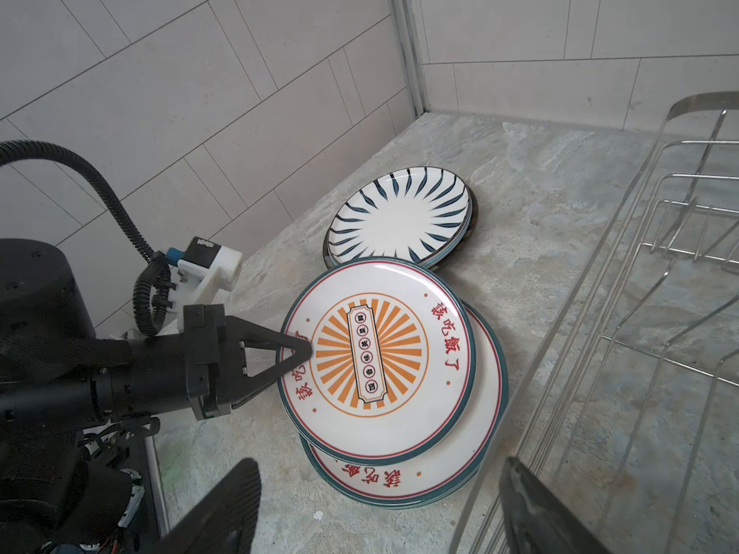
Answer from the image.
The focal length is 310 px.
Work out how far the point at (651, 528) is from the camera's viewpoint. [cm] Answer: 19.1 cm.
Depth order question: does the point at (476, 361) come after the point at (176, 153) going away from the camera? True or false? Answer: False.
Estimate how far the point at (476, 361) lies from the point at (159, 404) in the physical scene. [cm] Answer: 24.4 cm.
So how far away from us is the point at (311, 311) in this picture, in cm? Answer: 31.2 cm.
